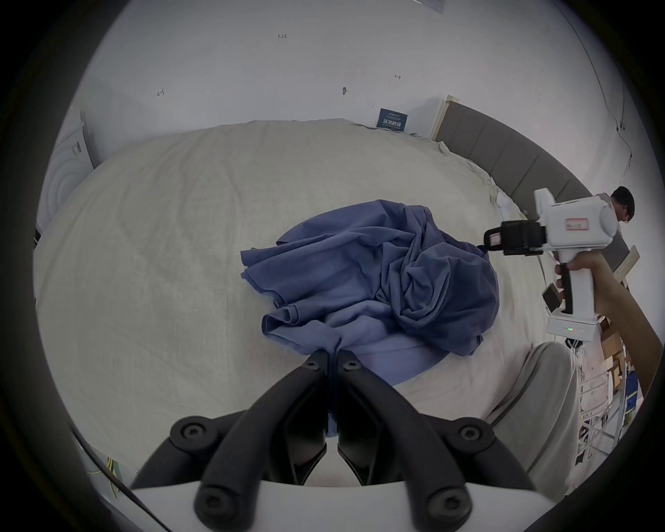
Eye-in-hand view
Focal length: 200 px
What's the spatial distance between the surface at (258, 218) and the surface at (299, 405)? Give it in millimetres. approximately 290 mm
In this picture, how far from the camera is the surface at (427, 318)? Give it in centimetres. approximately 18.3 cm
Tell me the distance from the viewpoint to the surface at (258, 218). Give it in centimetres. approximately 29.8 cm
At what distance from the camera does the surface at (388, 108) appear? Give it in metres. approximately 0.844 m
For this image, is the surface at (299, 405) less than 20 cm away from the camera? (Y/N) Y
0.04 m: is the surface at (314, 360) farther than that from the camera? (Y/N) Y
